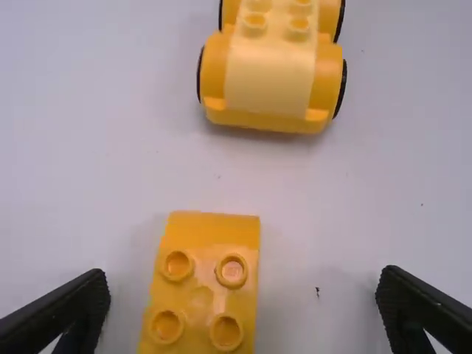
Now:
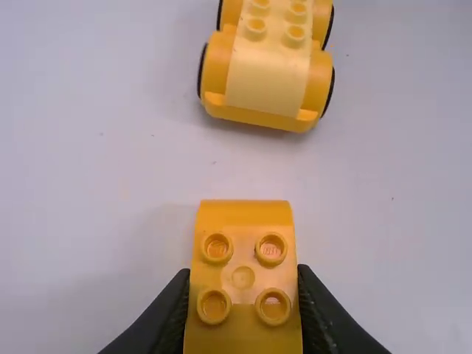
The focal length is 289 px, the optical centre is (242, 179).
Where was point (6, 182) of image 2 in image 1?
[4, 200]
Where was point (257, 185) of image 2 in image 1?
[264, 195]
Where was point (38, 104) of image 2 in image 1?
[41, 120]
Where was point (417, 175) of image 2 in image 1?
[450, 178]
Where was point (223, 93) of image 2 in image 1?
[223, 96]
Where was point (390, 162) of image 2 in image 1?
[417, 164]
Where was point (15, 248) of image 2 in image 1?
[9, 268]
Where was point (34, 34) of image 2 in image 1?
[41, 52]
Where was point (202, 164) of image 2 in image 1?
[204, 175]
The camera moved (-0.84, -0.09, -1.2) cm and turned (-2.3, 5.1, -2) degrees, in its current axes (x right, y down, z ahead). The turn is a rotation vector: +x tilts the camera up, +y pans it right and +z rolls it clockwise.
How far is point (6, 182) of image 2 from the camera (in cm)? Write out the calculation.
Match in image 1: (4, 200)
Lens distortion: small
Corrected for the turn = (4, 200) rotated by (2.3, -5.1, 2) degrees = (-43, 180)
Parallax in x = -43 - 6 = -49 px
Pixels from centre = -43 - 242 = -285 px
Depth = (focal length * move right - pixels from centre * move ahead) / parallax = (289 * (-0.84) - (-285) * (-1.2)) / (-49) = (-242.76 - 342) / (-49) = -584.76 / (-49) = 11.9 cm
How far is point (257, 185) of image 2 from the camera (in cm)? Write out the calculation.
Match in image 1: (264, 195)
Lens distortion: small
Corrected for the turn = (264, 195) rotated by (2.3, -5.1, 2) degrees = (238, 184)
Parallax in x = 238 - 257 = -19 px
Pixels from centre = 238 - 242 = -4 px
Depth = (focal length * move right - pixels from centre * move ahead) / parallax = (289 * (-0.84) - (-4) * (-1.2)) / (-19) = (-242.76 - 4.8) / (-19) = -247.56 / (-19) = 13.0 cm
